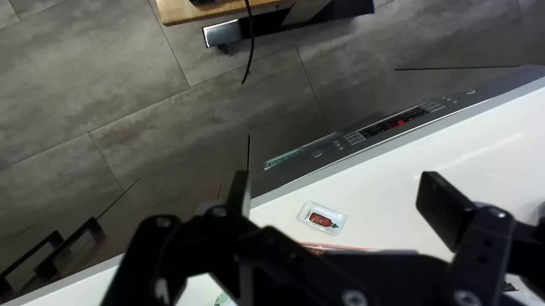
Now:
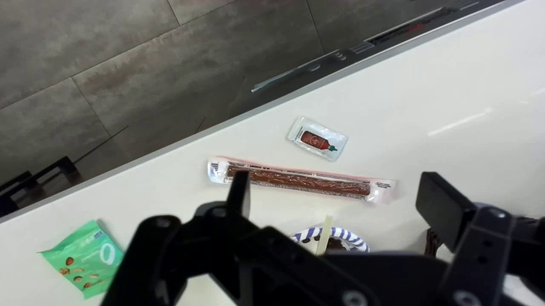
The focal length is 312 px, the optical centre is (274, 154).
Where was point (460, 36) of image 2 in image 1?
[430, 140]
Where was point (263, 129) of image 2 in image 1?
[278, 211]
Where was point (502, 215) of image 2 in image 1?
on the gripper
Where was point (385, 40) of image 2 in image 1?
[375, 134]
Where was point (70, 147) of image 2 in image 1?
[83, 197]
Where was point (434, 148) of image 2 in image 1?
[416, 224]
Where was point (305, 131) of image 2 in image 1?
[313, 213]
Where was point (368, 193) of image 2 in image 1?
hidden
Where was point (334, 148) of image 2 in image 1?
[336, 226]
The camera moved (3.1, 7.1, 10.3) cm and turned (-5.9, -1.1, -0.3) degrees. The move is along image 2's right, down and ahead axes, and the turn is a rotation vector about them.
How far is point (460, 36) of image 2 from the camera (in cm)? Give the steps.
Same point in image 1: (430, 140)
Lens distortion: small
Without the rotation = (430, 140) rotated by (5.9, 1.1, 0.3) degrees = (439, 108)
Shift in y = 108 - 36 = 72 px
Pixels from centre = 108 - 154 = -46 px
Depth = (focal length × move down - pixels from centre × move ahead) / shift = (312 × 7.1 - (-46) × 10.3) / 72 = (2215.2 - (-473.8)) / 72 = 2689 / 72 = 37.3 cm
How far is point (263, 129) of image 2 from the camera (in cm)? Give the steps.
Same point in image 1: (278, 211)
Lens distortion: small
Without the rotation = (278, 211) rotated by (5.9, 1.1, 0.3) degrees = (284, 178)
Shift in y = 178 - 129 = 49 px
Pixels from centre = 178 - 154 = 24 px
Depth = (focal length × move down - pixels from centre × move ahead) / shift = (312 × 7.1 - 24 × 10.3) / 49 = (2215.2 - 247.2) / 49 = 1968 / 49 = 40.2 cm
